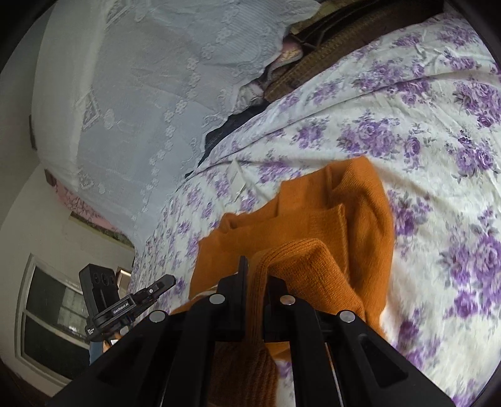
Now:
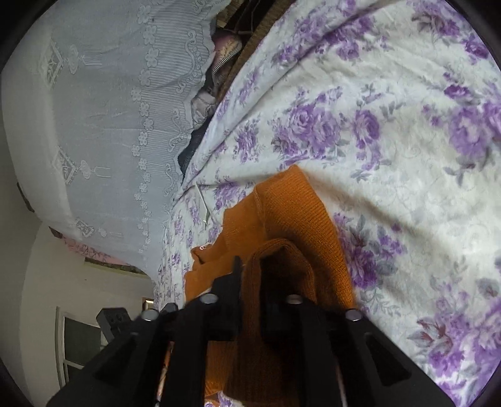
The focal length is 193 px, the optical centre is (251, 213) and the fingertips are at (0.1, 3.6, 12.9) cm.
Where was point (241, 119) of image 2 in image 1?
[309, 115]
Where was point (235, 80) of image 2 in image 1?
[306, 84]
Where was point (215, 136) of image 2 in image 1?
[275, 122]
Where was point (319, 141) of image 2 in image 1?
[378, 147]
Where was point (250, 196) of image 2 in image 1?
[319, 171]
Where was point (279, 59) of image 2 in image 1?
[360, 85]
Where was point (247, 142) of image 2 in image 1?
[310, 134]
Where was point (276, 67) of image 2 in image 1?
[356, 89]
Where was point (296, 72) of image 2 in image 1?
[368, 97]
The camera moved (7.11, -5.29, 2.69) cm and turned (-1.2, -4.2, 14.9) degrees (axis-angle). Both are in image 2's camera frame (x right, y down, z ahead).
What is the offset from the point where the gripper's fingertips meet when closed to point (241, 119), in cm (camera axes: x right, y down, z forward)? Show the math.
Same point in image 1: (309, 115)
Lens distortion: too large to triangulate
Depth by eye ≈ 20.0 cm
Right of the camera ≈ -1.2 cm
Down from the camera ≈ -10.7 cm
From the fingertips = (right, down, depth) - fingertips = (-1.2, -10.7, 20.0) - (0.1, 3.6, 12.9) = (-1.3, -14.3, 7.1) cm
Is that point where the fingertips would close? no
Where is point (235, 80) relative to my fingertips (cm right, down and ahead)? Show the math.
Same point in image 1: (306, 84)
Lens distortion: too large to triangulate
Depth by eye ≈ 21.5 cm
Right of the camera ≈ -2.1 cm
Down from the camera ≈ -17.8 cm
From the fingertips = (right, down, depth) - fingertips = (-2.1, -17.8, 21.5) - (0.1, 3.6, 12.9) = (-2.2, -21.4, 8.6) cm
Is that point where the fingertips would close? no
